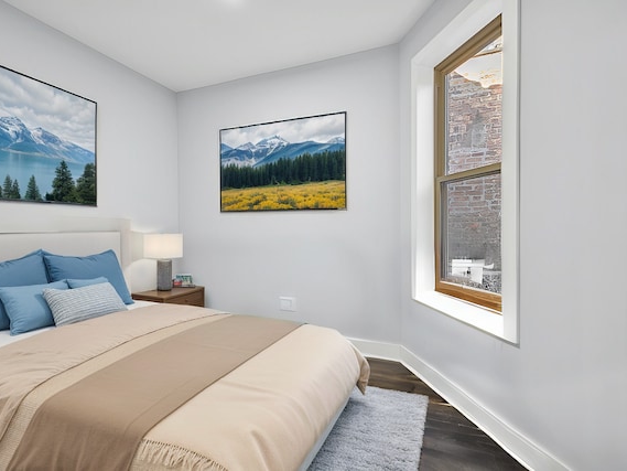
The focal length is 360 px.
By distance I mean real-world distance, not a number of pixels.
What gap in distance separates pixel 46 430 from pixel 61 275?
5.10 feet

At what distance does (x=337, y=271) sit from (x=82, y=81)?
2.78 m

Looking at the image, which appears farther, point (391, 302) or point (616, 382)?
point (391, 302)

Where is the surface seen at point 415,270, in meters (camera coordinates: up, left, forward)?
(-0.29, -0.83, 2.89)

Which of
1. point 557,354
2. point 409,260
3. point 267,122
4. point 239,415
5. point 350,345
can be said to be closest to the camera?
point 239,415

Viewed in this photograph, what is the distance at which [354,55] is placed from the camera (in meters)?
3.30

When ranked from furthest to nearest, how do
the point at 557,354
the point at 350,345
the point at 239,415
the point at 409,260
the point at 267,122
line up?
the point at 267,122 > the point at 409,260 > the point at 350,345 > the point at 557,354 > the point at 239,415

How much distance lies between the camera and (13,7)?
249 cm

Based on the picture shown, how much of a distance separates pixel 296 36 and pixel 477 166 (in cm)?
180

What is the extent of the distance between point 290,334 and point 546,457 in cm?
137

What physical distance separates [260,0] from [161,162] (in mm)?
2071

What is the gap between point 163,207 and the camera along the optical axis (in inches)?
153

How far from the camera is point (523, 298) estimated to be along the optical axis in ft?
5.84

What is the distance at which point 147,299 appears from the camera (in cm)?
327

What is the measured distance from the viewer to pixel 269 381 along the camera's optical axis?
149 centimetres

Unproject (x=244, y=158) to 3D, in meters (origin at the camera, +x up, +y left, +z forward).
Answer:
(0.82, 0.74, 3.79)

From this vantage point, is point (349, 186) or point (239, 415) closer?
point (239, 415)

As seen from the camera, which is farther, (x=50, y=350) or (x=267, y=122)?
(x=267, y=122)

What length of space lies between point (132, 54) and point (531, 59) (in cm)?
316

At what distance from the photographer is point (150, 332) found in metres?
2.06

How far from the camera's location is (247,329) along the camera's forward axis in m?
2.20

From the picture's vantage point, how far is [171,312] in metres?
2.49

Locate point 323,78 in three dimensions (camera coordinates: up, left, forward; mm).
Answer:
(1499, -93, 3415)
